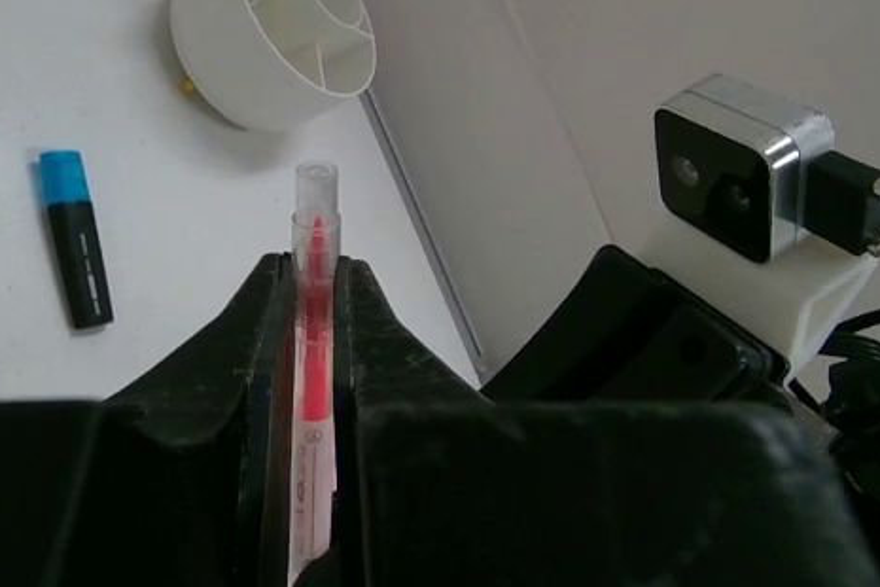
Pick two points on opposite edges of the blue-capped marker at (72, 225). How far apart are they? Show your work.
Actual size ≈ 10.4 cm
Edge pixels: (57, 152), (93, 326)
Size in the image = √((93 - 57)² + (326 - 152)²) = 178 px
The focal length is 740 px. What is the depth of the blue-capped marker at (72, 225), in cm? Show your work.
Distance from the camera = focal length × actual size / size in the image = 740 × 10.4 / 178 = 43.2 cm
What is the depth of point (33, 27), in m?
0.468
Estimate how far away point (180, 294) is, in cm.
48.5
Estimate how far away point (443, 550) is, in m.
0.030
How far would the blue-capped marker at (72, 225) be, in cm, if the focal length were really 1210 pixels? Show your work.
Distance from the camera = focal length × actual size / size in the image = 1210 × 10.4 / 178 = 70.7 cm
